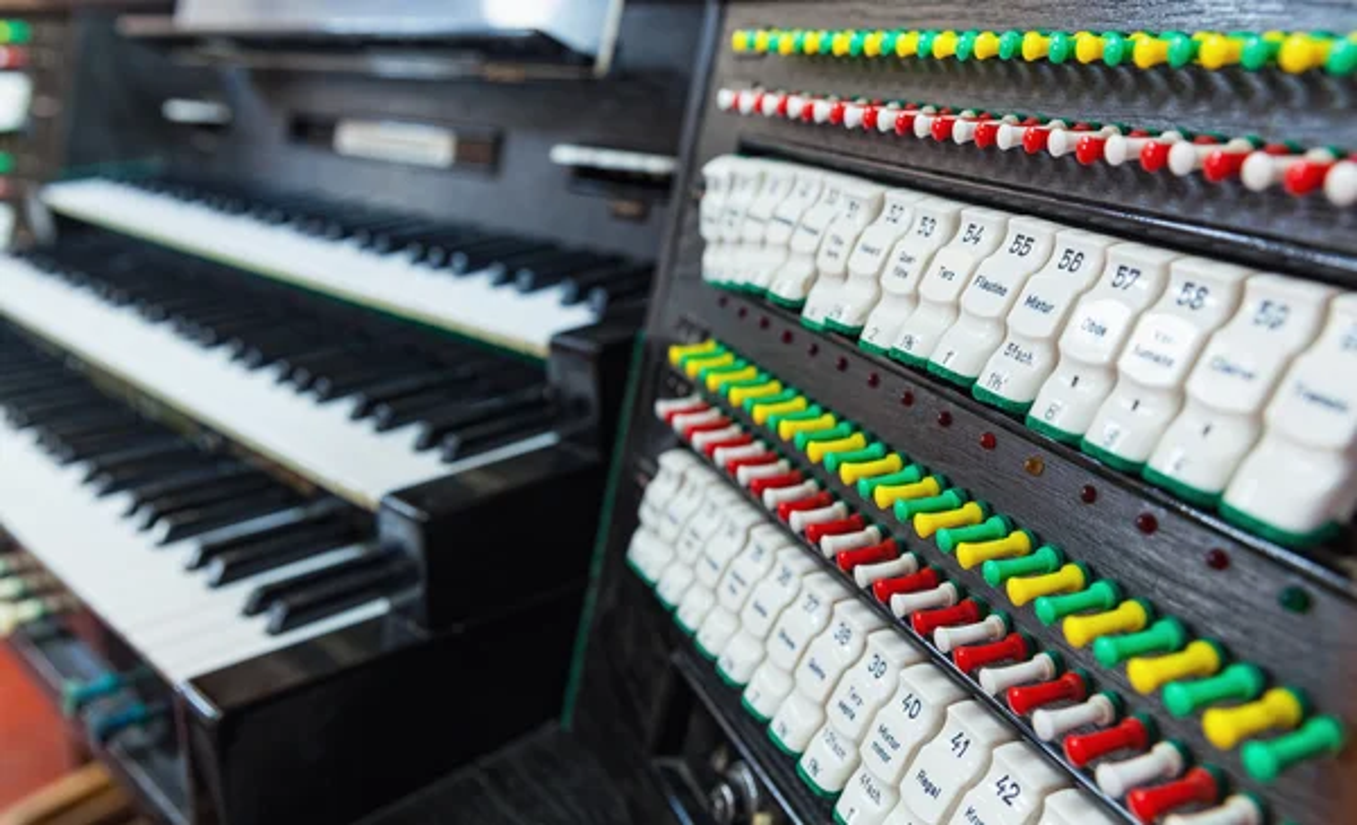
Query: Camera distance of point [1057, 563], in meters?
Result: Maybe 0.351 meters.
Query: Range to the green stop knob at [1215, 690], in meters?
Result: The depth is 0.302 meters.
Query: If you measured from the camera, how much farther would the black piano key at [272, 532] be than the numbered stop tab at [1236, 385], in meters?
Result: It's 0.325 meters farther away.
Query: From the camera, how far is the yellow stop knob at [1254, 717], in meters?
Result: Maybe 0.296 meters.
Query: So how far away from us is point [1093, 548] in this picture, in meters?
Result: Around 0.343 meters.
Query: Which has the larger depth value, point [1079, 423] or point [1312, 423]?
Result: Point [1079, 423] sits farther back.
